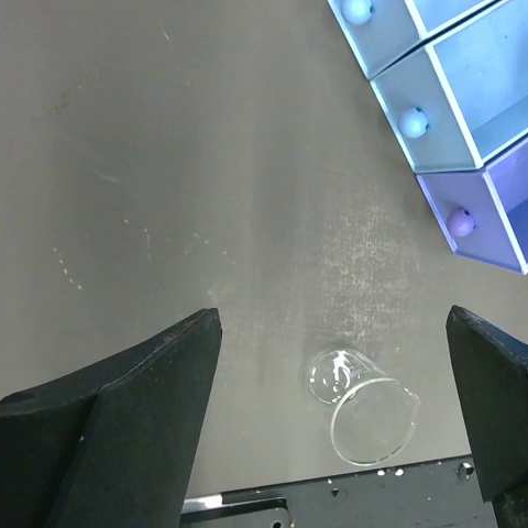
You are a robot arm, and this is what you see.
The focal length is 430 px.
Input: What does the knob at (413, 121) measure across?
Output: 1.9 cm.
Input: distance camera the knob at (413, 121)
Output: 27.0 cm.
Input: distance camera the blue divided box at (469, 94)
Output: 31.8 cm.
